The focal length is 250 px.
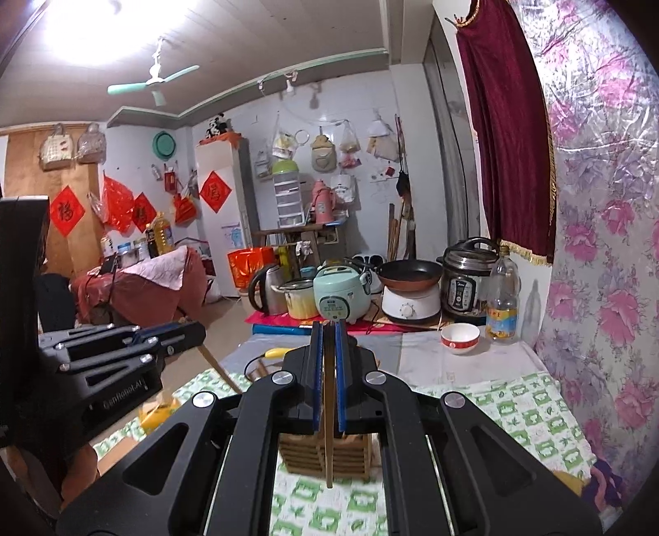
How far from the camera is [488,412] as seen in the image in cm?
37.8

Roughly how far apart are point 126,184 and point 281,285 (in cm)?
227.8

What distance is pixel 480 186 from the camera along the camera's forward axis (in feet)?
3.491

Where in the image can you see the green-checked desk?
[531, 407]

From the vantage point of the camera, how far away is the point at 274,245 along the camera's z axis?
95.26 inches

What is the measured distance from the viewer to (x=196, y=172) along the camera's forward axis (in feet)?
8.442

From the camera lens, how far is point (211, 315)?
234.4 centimetres

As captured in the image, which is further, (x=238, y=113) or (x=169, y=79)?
(x=238, y=113)

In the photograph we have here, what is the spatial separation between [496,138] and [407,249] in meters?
1.581

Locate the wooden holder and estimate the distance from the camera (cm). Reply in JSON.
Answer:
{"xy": [350, 458], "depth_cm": 29.3}

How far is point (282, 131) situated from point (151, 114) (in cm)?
148.7

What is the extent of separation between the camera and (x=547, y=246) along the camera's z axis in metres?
0.462

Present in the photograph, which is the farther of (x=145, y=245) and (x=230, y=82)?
(x=230, y=82)

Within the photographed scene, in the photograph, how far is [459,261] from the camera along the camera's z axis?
82.3cm

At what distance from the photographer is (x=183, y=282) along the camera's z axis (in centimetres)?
174.8

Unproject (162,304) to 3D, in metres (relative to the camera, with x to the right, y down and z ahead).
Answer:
(-1.184, 0.282, 1.493)

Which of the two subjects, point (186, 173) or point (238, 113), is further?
point (186, 173)

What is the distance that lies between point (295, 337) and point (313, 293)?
19.8 cm

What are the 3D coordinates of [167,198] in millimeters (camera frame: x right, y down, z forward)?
(-1928, -773, 2497)
